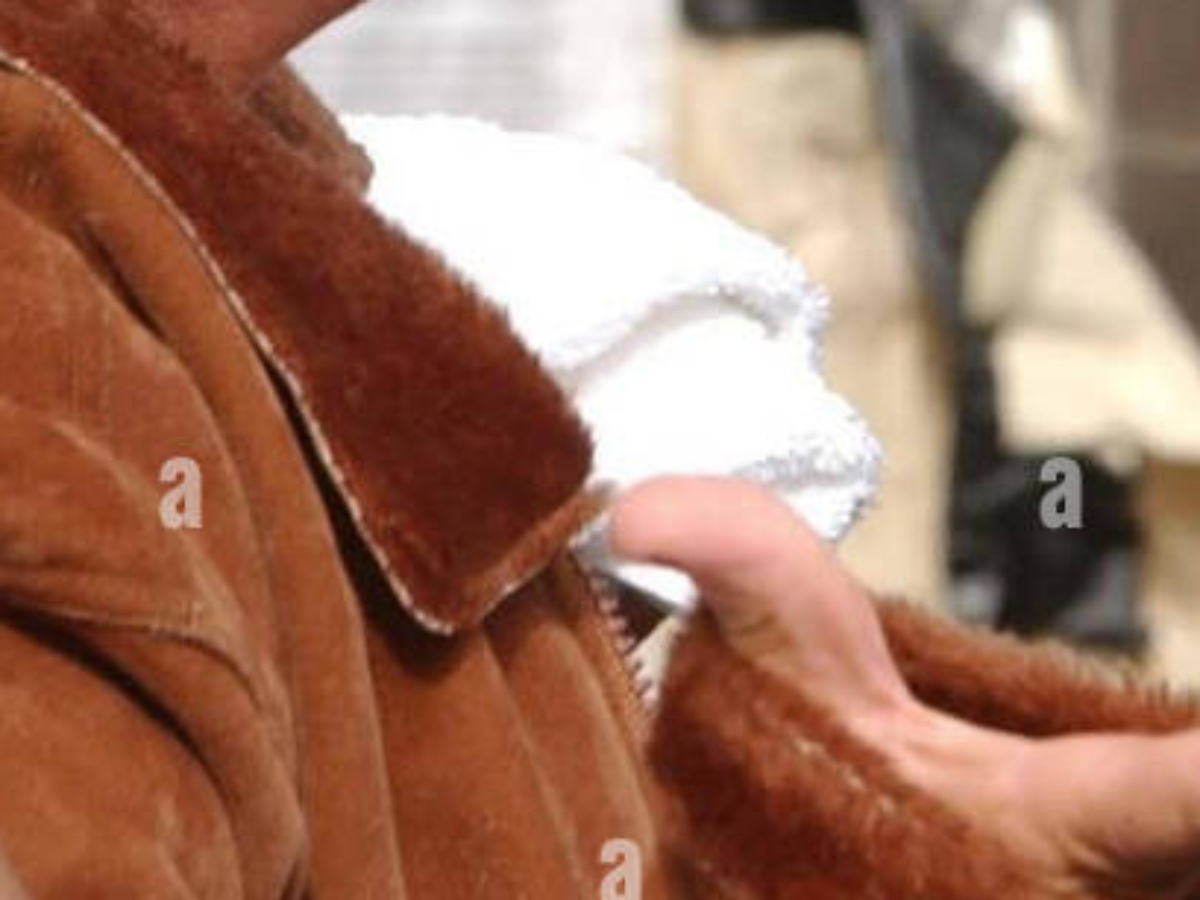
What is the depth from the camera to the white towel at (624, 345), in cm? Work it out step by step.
Edges: (350, 119), (854, 529)
Physical size across the line of sight ≈ 22.6 cm
Apparent size = √((854 − 350)² + (529 − 119)²) = 650 px
Focal length ≈ 5050 px
Depth = focal length × physical size / apparent size = 5050 × 22.6 / 650 = 175.6 cm
